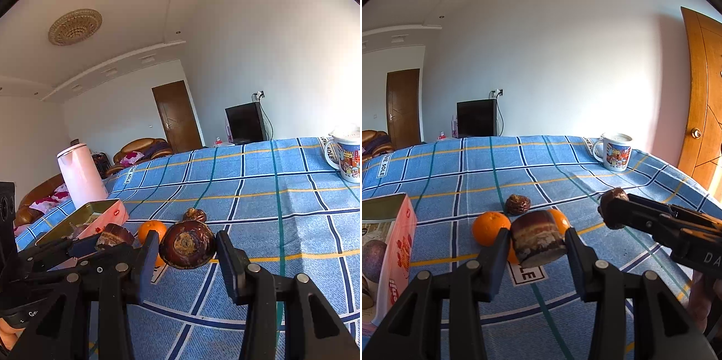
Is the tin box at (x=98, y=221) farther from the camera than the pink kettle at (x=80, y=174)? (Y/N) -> N
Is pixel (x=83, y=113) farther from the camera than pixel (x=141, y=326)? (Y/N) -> Y
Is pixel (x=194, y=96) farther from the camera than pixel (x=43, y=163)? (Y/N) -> Y
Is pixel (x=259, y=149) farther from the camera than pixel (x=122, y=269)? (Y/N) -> Y
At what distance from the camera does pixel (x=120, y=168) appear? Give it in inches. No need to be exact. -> around 135 in
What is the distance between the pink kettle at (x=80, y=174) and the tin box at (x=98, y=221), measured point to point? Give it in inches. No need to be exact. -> around 11 in
